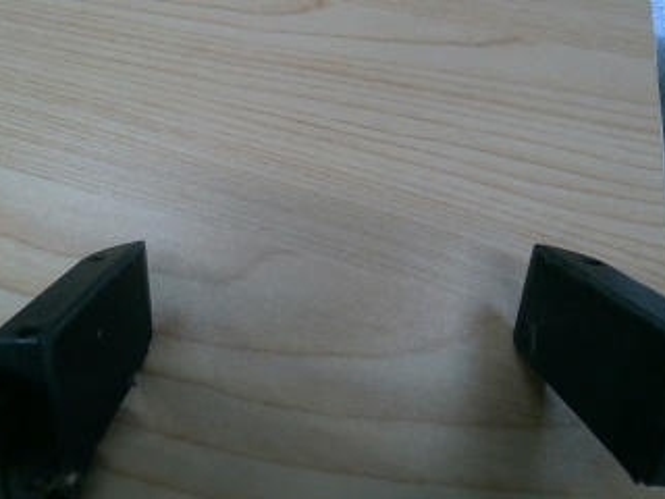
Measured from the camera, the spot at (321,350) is 9.9 centimetres away.
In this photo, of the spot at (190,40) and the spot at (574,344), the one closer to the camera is the spot at (574,344).
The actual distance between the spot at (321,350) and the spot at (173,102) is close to 8.4 centimetres.
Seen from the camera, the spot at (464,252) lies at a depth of 11.3 centimetres.
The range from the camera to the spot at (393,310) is 10.4 centimetres.
